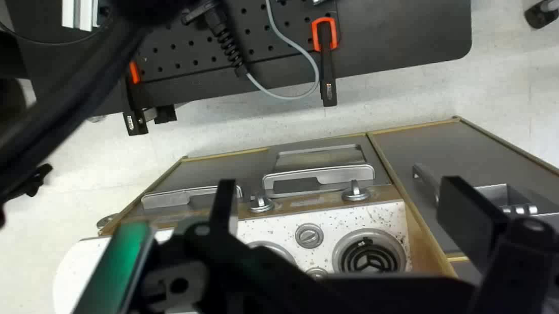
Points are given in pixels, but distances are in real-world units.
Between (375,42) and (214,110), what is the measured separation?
2.754ft

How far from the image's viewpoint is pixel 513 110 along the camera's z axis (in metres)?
1.105

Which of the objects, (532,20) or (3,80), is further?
(3,80)

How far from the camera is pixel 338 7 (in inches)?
18.08

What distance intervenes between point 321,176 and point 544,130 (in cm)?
79.2

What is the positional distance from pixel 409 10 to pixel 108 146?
1162 mm

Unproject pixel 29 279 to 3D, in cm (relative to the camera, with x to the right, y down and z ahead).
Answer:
(-102.0, 50.1, 152.4)

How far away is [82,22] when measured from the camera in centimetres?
47.0

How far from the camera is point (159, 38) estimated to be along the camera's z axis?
502 millimetres

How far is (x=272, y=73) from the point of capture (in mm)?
496

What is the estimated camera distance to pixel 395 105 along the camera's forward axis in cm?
114.9

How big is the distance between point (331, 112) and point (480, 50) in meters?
0.459

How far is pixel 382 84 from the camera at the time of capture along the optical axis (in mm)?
1139

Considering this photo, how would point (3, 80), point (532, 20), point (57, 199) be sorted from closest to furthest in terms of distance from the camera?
point (532, 20) → point (3, 80) → point (57, 199)

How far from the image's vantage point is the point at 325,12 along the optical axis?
460mm

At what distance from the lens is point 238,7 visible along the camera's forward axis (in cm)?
47.9

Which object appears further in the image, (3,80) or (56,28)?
(3,80)

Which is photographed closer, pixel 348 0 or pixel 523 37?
pixel 348 0

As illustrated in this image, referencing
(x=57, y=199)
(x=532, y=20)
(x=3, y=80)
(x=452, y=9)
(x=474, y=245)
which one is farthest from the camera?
(x=57, y=199)

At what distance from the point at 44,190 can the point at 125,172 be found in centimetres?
34.2

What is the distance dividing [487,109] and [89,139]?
1.309m

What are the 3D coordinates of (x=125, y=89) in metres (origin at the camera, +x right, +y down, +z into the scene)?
(-0.211, -0.093, 0.510)

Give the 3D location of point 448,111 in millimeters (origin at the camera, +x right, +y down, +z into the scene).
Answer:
(511, -137, 1132)
